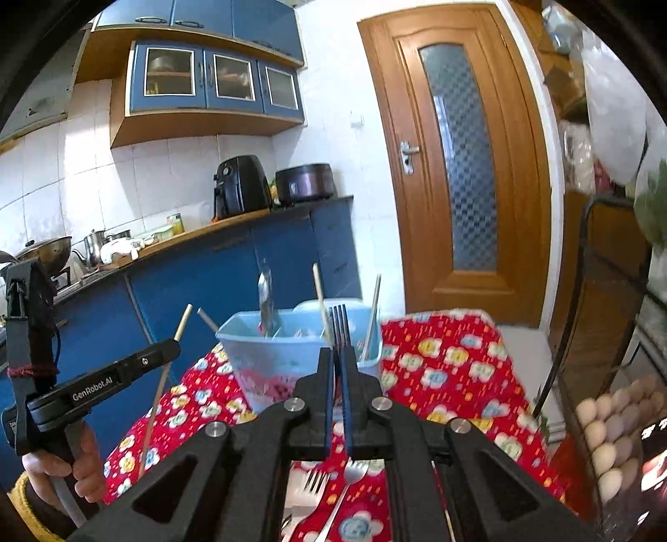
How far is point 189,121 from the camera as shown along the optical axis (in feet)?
2.677

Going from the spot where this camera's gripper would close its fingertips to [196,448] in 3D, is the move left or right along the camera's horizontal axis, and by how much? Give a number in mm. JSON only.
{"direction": "left", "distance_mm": 39}

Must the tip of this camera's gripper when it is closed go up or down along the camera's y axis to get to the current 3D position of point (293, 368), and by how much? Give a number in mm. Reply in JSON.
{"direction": "down", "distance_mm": 48}

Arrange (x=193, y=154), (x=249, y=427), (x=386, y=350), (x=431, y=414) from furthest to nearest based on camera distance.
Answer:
(x=193, y=154), (x=386, y=350), (x=431, y=414), (x=249, y=427)

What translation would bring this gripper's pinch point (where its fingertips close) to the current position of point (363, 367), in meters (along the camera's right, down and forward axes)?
(0.028, 0.042, 0.120)

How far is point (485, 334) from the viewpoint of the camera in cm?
38.3

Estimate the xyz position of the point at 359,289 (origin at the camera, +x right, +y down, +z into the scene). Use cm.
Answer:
(16.4, -0.3, 163.8)

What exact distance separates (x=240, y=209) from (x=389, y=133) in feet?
2.797

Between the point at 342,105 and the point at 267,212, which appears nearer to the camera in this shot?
the point at 267,212

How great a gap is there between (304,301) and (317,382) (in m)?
1.067

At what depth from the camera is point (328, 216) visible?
127.6 centimetres

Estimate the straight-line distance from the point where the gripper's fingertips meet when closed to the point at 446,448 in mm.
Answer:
77

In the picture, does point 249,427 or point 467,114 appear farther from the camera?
point 467,114

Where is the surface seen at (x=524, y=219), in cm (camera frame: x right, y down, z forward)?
(95.2, -35.3, 98.5)

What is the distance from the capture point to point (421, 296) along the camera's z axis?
144.5 centimetres

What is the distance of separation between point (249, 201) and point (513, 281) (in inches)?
54.14

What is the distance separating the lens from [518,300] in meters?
1.147

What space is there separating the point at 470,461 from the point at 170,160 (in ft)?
4.626

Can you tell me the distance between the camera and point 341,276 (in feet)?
4.681

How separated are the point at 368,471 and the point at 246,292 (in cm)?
75.2

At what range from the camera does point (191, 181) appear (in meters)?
1.080

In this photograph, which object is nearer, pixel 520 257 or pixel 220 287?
pixel 220 287

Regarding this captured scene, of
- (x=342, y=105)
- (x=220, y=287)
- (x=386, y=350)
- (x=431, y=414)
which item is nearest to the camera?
(x=431, y=414)

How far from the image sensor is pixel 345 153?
133.7 centimetres

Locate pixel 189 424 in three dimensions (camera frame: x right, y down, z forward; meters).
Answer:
(-0.213, 0.198, 0.293)

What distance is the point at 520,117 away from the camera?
2.546 feet

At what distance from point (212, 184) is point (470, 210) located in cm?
136.2
